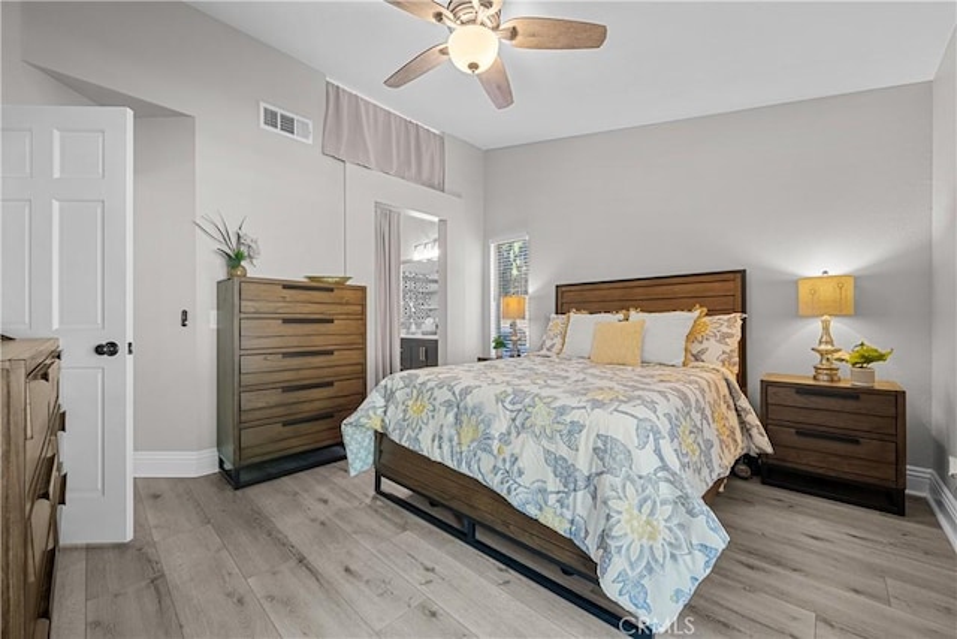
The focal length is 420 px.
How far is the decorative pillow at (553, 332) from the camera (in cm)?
374.6
